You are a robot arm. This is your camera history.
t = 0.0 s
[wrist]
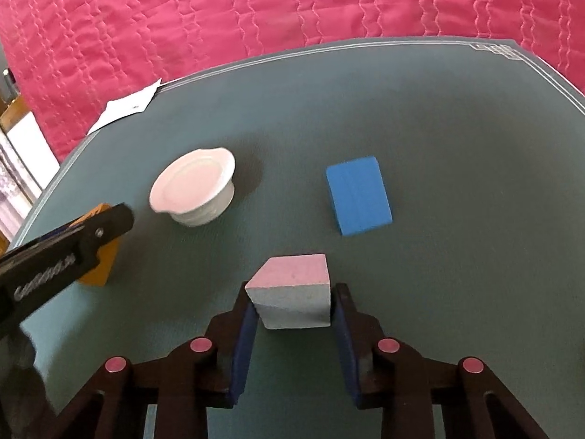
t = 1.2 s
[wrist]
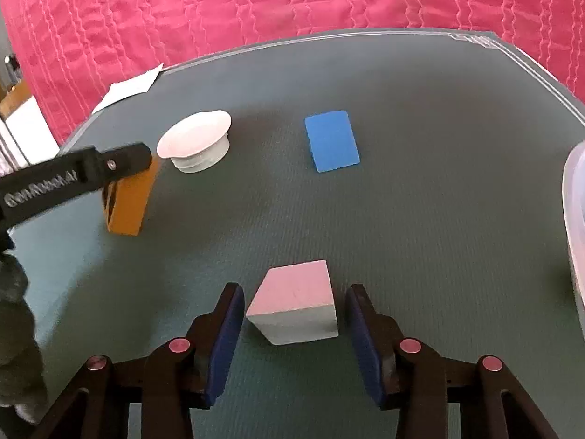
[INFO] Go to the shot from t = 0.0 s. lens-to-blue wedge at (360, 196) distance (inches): 6
